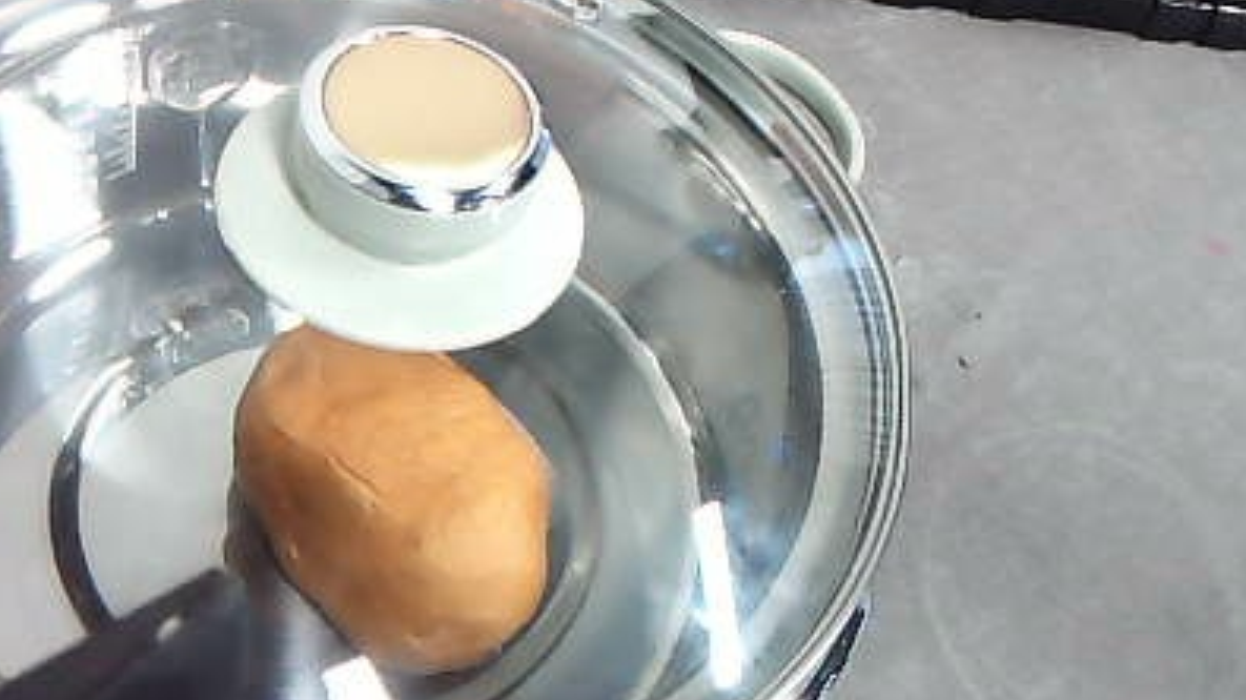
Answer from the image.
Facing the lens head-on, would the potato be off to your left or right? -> right
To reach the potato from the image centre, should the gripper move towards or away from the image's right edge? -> away from
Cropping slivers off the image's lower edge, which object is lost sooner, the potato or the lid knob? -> the potato
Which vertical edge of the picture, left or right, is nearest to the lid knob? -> left
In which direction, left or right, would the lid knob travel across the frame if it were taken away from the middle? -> left
